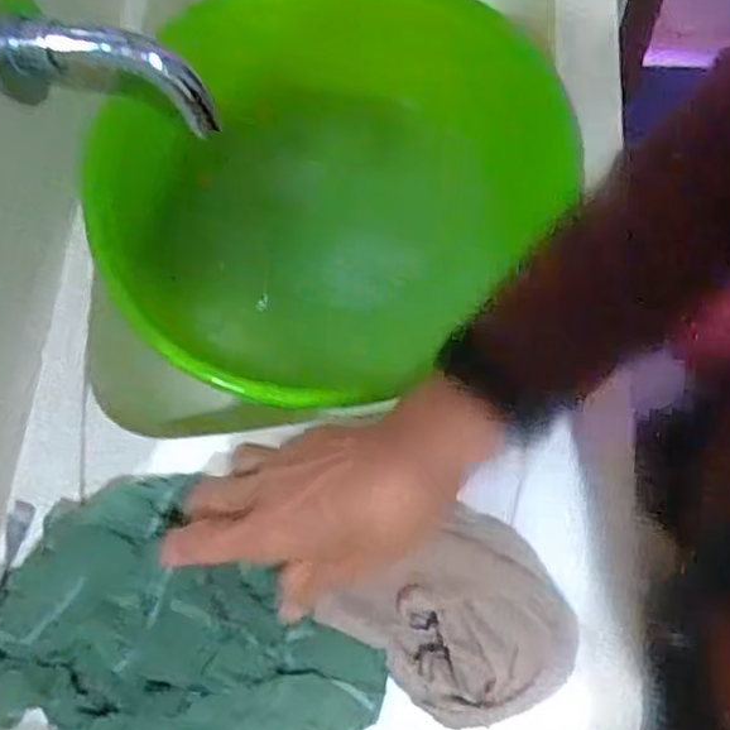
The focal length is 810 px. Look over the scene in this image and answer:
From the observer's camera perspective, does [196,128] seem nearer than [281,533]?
No

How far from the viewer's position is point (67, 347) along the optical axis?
0.566m

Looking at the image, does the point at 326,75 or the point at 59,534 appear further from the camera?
the point at 326,75

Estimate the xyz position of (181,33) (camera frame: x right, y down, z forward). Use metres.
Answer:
(-0.153, -0.276, 0.675)

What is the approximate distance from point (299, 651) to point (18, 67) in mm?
400

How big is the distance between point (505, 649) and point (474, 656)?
0.057ft

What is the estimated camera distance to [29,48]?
0.511 meters

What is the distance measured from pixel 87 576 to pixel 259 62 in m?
0.444

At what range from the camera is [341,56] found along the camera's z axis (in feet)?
2.257

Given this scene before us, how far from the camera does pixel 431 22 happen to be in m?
0.657

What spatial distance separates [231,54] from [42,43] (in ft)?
0.699

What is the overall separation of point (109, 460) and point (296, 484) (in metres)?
0.194

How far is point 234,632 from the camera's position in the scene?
0.484 metres

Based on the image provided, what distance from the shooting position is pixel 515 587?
1.494 ft

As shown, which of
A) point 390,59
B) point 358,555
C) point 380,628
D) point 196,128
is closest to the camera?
point 358,555

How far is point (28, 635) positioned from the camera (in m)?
0.474

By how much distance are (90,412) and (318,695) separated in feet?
0.786

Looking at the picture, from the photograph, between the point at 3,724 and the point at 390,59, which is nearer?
the point at 3,724

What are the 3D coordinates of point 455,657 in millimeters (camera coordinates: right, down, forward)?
(50, 160, 446)

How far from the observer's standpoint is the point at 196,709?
47.7cm

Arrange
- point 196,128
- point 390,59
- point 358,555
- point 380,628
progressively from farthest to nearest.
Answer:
point 390,59 > point 196,128 > point 380,628 > point 358,555

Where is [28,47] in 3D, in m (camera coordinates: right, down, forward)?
(-0.209, -0.198, 0.510)

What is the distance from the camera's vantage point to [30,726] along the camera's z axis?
1.621ft
